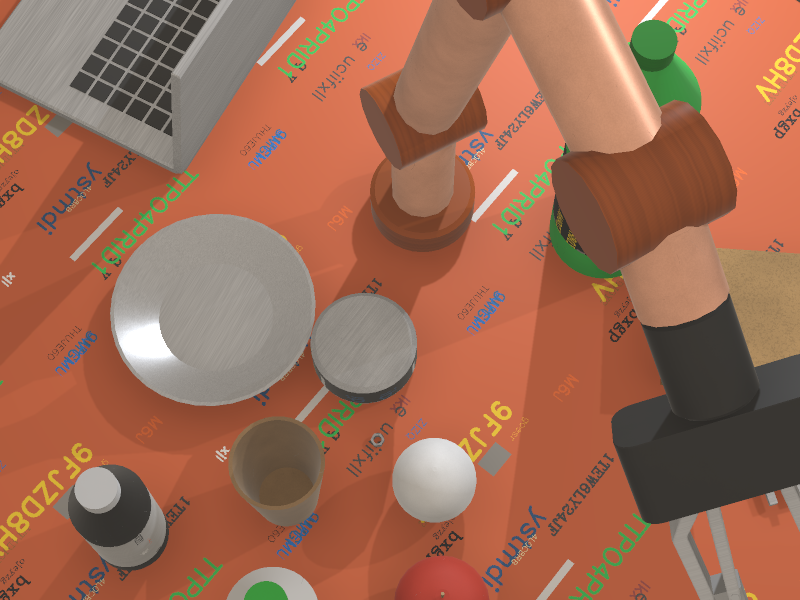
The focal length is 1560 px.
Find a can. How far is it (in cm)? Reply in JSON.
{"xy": [364, 347], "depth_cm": 123.6}
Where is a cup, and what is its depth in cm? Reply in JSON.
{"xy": [278, 469], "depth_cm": 123.3}
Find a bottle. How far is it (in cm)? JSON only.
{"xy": [118, 517], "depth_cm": 110.2}
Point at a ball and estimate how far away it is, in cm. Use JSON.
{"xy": [434, 480], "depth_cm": 116.7}
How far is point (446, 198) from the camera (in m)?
1.264
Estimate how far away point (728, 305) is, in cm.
82.4
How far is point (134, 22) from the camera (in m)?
1.372
